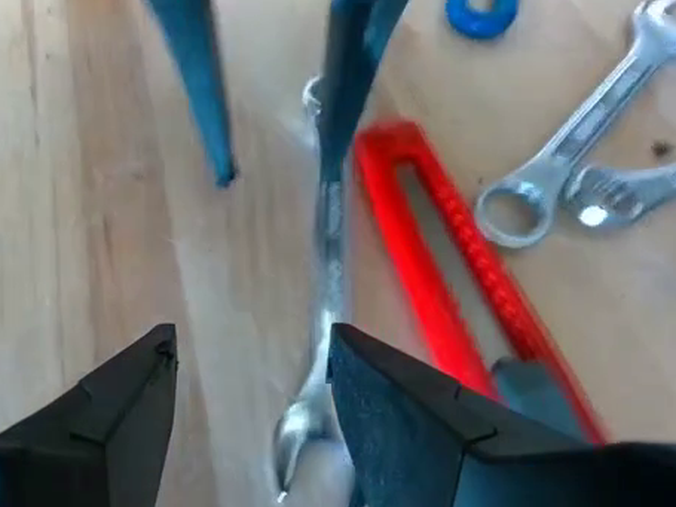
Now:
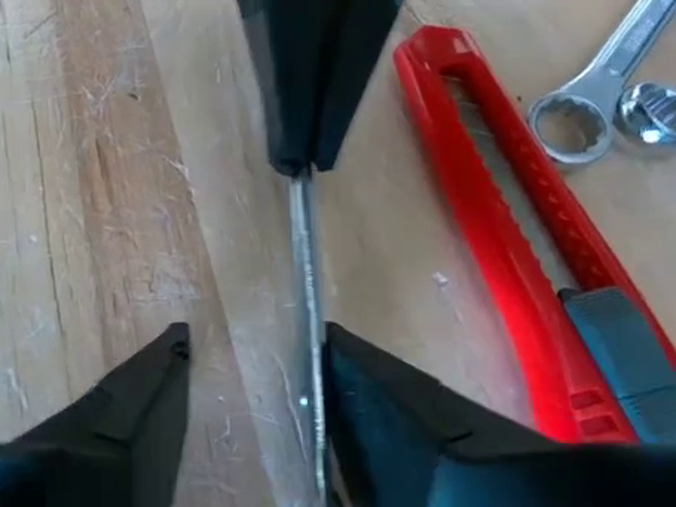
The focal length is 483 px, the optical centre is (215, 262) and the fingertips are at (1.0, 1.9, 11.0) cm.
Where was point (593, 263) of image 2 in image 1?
[527, 336]
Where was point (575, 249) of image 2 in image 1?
[511, 323]
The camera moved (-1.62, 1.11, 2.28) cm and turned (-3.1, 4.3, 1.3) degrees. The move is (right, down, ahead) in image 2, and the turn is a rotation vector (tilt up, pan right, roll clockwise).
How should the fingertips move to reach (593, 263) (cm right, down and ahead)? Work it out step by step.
In image 1: (527, 336)
Lens distortion: small
With the camera's turn undone = (527, 336) rotated by (3.1, -4.3, -1.3) degrees = (477, 300)
Parallax in x = 477 − 593 = -116 px
Pixels from centre = 477 − 215 = 262 px
Depth = (focal length × move right − pixels from centre × move ahead) / parallax = (483 × (-1.62) − 262 × 2.28) / (-116) = (-782.46 − 597.36) / (-116) = -1379.82 / (-116) = 11.9 cm
Right of the camera = (x − centre x) × depth / focal length = (593 − 215) × 11.9 / 483 = 9.3 cm
Down from the camera = (y − centre y) × depth / focal length = (263 − 262) × 11.9 / 483 = 0.0 cm
From the fingertips = (right, down, depth) − fingertips = (9.3, 0.0, 11.9) − (1.0, 1.9, 11.0) = (8.3, -1.9, 0.9) cm
If I closed now, would that point be between the fingertips? no
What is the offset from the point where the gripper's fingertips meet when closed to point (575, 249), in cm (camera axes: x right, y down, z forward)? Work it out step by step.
In image 1: (511, 323)
Lens distortion: small
With the camera's turn undone = (511, 323) rotated by (3.1, -4.3, -1.3) degrees = (463, 289)
Parallax in x = 463 − 575 = -112 px
Pixels from centre = 463 − 215 = 248 px
Depth = (focal length × move right − pixels from centre × move ahead) / parallax = (483 × (-1.62) − 248 × 2.28) / (-112) = (-782.46 − 565.44) / (-112) = -1347.9 / (-112) = 12.0 cm
Right of the camera = (x − centre x) × depth / focal length = (575 − 215) × 12.0 / 483 = 8.9 cm
Down from the camera = (y − centre y) × depth / focal length = (249 − 262) × 12.0 / 483 = -0.3 cm
From the fingertips = (right, down, depth) − fingertips = (8.9, -0.3, 12.0) − (1.0, 1.9, 11.0) = (7.9, -2.2, 1.0) cm
If I closed now, would that point be between the fingertips? no
